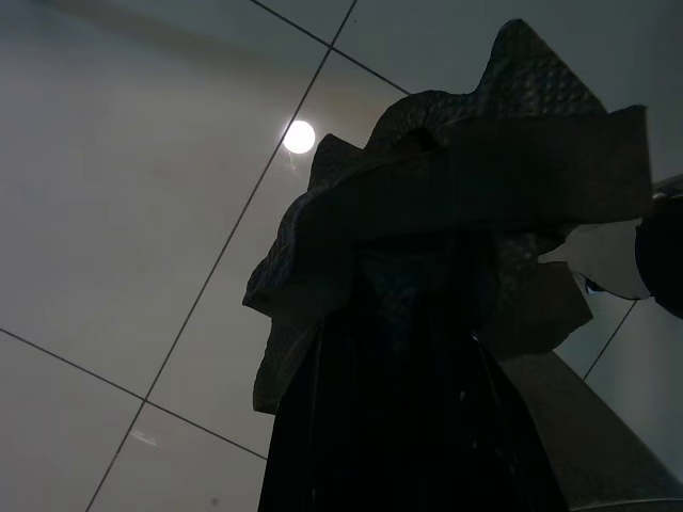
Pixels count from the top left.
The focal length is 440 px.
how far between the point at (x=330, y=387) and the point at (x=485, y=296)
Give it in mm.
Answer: 36 mm
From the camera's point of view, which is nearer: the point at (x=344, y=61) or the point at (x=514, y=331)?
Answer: the point at (x=514, y=331)
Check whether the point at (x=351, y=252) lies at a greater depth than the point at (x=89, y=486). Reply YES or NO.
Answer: NO
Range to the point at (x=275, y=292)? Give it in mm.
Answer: 95 mm
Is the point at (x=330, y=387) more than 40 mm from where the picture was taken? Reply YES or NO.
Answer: YES
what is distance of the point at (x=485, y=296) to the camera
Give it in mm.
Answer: 89 mm
